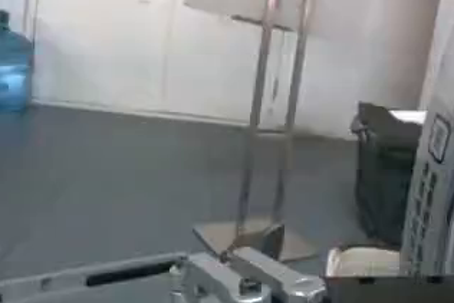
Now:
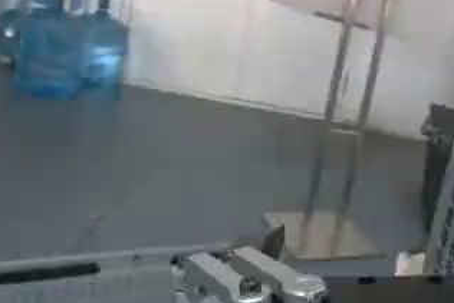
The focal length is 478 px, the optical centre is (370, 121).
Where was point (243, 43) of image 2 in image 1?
[163, 53]
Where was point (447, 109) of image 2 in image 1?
[375, 107]
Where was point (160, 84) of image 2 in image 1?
[73, 101]
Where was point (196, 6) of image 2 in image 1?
[108, 16]
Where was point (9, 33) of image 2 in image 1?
out of view
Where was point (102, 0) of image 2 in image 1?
[0, 14]
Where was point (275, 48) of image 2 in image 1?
[197, 56]
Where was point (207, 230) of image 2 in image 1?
[133, 248]
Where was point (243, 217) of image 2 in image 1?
[172, 232]
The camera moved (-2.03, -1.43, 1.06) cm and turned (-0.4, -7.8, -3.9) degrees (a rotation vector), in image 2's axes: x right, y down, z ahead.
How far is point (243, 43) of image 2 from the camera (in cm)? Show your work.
In image 1: (163, 53)
Lens distortion: small
With the camera's turn undone = (163, 53) rotated by (0.4, 7.8, 3.9) degrees = (241, 42)
Disparity in x = 241 - 243 = -2 px, too small to triangulate
Depth ≈ 333.3 cm
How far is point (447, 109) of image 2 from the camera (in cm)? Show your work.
In image 1: (375, 107)
Lens distortion: small
With the camera's turn undone = (375, 107) rotated by (0.4, 7.8, 3.9) degrees = (442, 106)
Disparity in x = 442 - 447 = -5 px, too small to triangulate
Depth ≈ 179.4 cm
